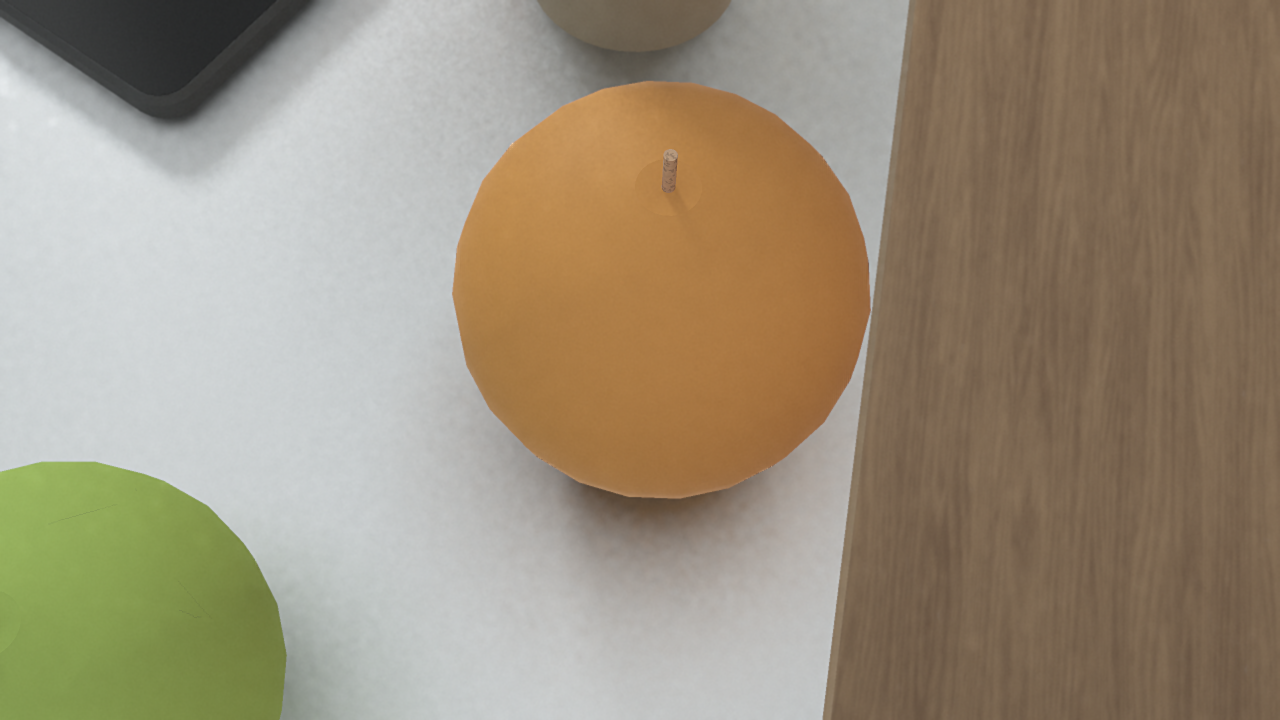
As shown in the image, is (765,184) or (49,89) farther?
(49,89)

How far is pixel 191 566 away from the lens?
246 mm

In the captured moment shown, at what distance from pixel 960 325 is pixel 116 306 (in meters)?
0.968

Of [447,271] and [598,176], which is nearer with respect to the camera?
[598,176]

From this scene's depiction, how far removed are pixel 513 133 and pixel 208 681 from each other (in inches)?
6.53

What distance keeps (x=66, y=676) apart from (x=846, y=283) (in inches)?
5.93

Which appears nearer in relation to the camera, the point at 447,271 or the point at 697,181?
the point at 697,181

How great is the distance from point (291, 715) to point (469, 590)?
4.4 centimetres

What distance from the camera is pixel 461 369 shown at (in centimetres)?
32.9

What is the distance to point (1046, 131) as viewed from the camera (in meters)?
1.308

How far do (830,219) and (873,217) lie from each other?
8.2 cm

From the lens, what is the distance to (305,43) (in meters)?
0.368

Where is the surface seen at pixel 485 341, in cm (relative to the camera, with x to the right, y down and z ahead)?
(-2.9, -0.3, 27.2)

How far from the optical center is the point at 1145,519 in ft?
3.761

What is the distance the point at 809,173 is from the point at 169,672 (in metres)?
0.143

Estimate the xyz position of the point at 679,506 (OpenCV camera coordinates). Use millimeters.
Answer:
(9, 32, 316)

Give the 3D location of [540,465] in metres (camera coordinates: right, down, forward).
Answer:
(-0.022, 0.023, 0.319)

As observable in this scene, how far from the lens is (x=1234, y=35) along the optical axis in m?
1.360

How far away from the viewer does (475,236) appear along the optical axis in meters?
0.275

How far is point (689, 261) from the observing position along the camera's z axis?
0.255 m

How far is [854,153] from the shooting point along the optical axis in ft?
1.171
